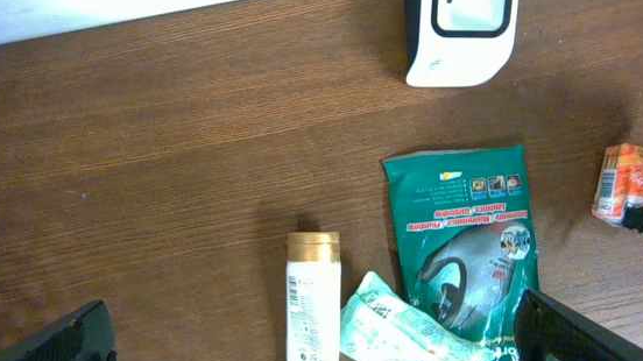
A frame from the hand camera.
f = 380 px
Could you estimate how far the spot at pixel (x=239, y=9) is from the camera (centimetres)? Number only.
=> 40.0
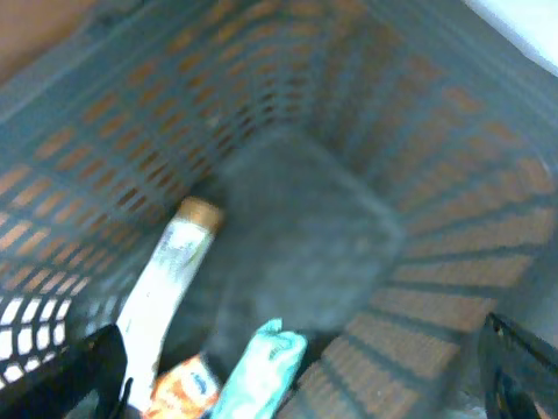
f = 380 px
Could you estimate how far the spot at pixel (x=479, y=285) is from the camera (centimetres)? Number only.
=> 23.9
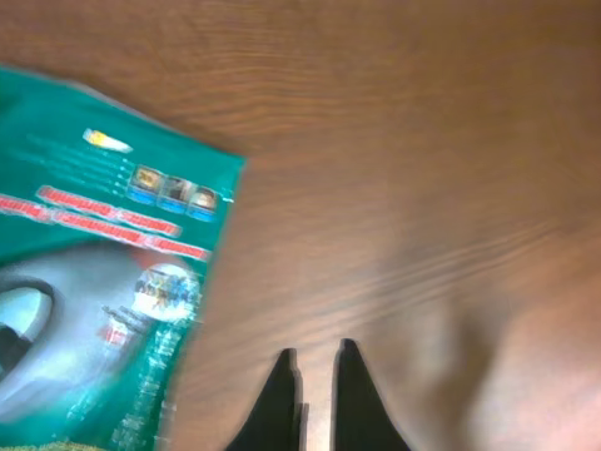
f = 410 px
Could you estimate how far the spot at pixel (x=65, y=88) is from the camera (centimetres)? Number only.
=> 22.6
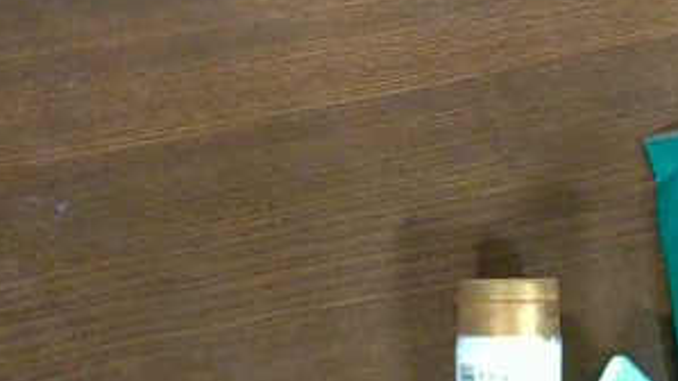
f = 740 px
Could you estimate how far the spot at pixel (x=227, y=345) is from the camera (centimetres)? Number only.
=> 38.5
